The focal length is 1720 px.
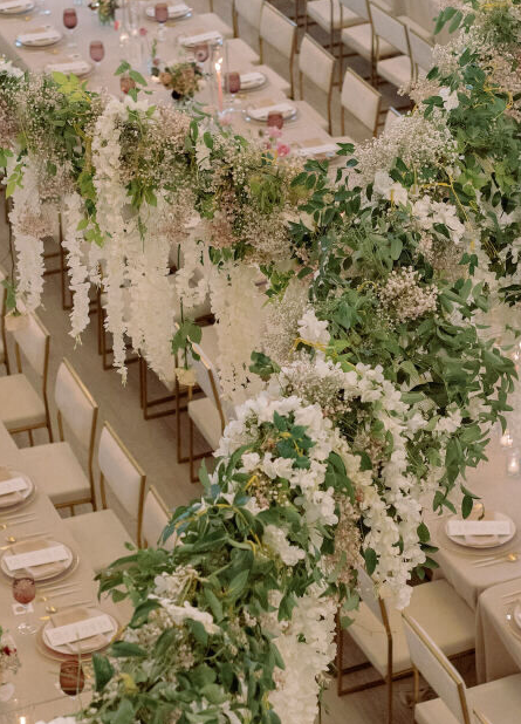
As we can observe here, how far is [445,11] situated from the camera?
5.95m

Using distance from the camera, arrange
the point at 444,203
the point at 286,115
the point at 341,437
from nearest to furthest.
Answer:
the point at 341,437 < the point at 444,203 < the point at 286,115

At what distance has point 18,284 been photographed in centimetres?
624

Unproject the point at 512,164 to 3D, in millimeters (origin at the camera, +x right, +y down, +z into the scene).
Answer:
(810, -635, 5513)

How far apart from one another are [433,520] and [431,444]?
243cm

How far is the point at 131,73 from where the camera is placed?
577 centimetres

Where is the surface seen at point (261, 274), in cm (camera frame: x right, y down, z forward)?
(0, -28, 555)

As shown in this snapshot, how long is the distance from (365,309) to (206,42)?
6074mm

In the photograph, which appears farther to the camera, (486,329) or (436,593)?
(436,593)

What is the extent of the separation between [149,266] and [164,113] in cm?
56

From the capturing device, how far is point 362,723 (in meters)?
7.16

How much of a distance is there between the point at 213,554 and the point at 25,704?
2279mm

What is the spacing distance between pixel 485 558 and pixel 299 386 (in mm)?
2694

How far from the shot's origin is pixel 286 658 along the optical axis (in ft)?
13.1

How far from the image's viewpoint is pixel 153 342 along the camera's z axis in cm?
590

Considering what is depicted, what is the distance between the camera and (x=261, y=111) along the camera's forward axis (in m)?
9.67

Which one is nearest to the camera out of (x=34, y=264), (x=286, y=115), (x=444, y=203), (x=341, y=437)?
(x=341, y=437)

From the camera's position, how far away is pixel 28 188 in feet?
19.0

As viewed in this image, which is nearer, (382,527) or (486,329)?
(382,527)

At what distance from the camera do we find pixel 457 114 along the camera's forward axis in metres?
5.45

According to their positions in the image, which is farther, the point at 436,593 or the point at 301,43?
the point at 301,43

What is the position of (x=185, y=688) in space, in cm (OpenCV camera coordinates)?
(-15, 65, 348)

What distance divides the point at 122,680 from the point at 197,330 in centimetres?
225
